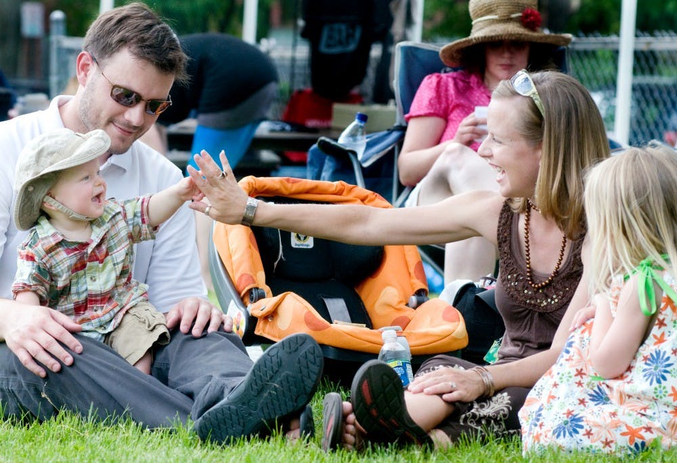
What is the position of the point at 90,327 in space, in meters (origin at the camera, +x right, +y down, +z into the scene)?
(-0.82, 0.32, 6.23)

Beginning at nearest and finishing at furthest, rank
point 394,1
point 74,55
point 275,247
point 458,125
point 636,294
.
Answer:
point 636,294, point 275,247, point 458,125, point 394,1, point 74,55

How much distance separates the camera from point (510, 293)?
248 inches

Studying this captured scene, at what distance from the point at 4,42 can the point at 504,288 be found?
40200 mm

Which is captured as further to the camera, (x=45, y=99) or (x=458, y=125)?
(x=45, y=99)

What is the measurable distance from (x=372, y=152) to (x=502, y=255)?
4.23 meters

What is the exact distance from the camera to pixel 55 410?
5934 millimetres

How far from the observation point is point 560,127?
6023 mm

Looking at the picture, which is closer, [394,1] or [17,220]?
[17,220]

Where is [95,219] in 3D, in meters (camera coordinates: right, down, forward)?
(-0.81, -0.04, 6.25)

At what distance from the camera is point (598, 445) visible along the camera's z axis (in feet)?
17.1

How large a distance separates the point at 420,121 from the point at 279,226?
4.05 metres

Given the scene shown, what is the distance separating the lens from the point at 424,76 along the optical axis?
11.2m

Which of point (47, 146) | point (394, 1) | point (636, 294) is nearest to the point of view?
point (636, 294)

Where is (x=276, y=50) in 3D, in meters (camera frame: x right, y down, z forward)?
(-0.75, -2.18, 22.61)

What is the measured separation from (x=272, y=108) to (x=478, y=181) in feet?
41.8

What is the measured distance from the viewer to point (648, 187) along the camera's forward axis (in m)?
5.19

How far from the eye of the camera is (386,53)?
17.7 m

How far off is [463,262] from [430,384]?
3.11 metres

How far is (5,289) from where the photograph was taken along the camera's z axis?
20.8 feet

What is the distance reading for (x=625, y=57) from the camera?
1559 centimetres

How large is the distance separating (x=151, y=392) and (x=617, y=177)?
163 centimetres

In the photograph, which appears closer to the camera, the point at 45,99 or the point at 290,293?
the point at 290,293
